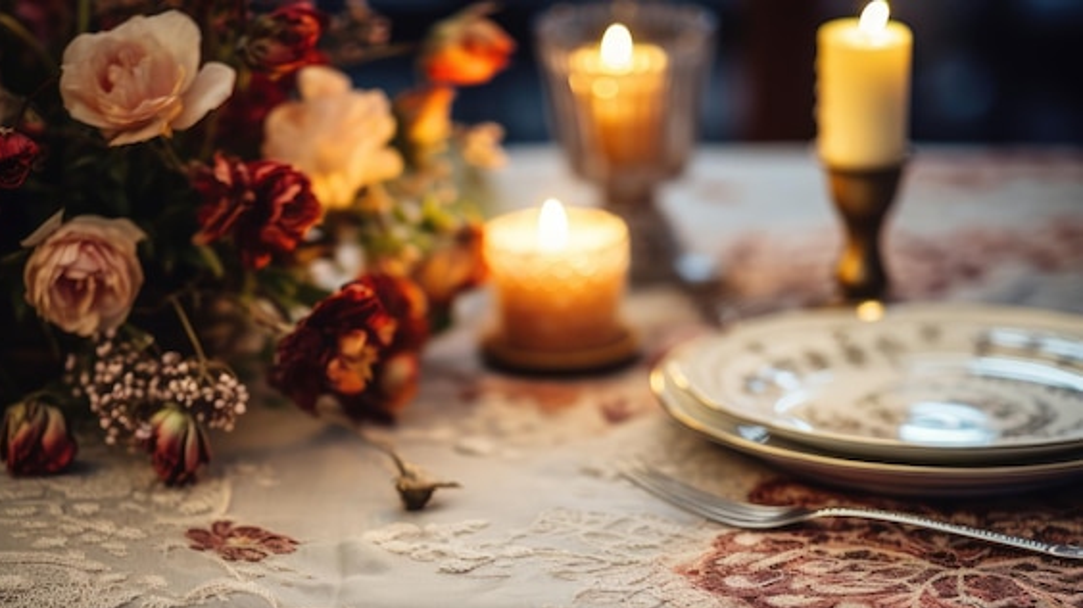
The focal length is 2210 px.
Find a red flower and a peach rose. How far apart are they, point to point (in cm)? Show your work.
Red flower: at (356, 350), depth ≈ 104.5 cm
Peach rose: at (143, 79), depth ≈ 99.2 cm
Difference in the image plane ≈ 15.2 cm
Depth difference = 104.5 - 99.2 = 5.3 cm
Straight-line distance = √(difference in the image plane² + depth difference²) = √(15.2² + 5.3²) = 16.1 cm
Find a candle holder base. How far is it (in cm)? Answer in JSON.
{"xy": [559, 359], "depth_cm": 119.0}
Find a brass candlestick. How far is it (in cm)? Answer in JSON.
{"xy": [863, 227], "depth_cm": 123.2}
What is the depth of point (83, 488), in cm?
103.0
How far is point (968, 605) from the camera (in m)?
0.91
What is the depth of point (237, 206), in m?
1.02
